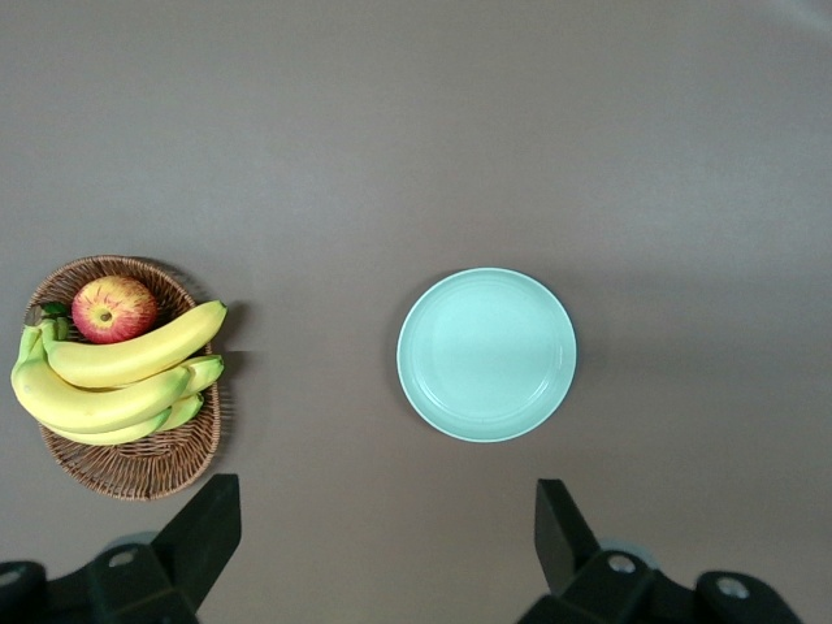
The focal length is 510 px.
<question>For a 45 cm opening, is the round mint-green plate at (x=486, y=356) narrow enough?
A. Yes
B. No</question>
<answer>A. Yes</answer>
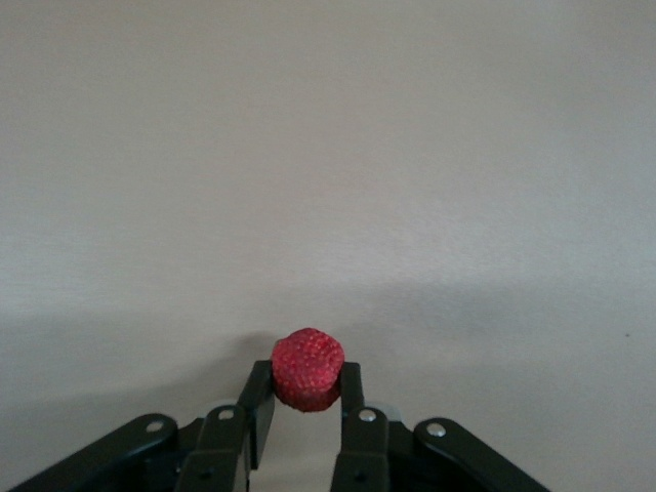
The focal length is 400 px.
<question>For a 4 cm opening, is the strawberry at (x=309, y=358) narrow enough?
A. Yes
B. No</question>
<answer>A. Yes</answer>
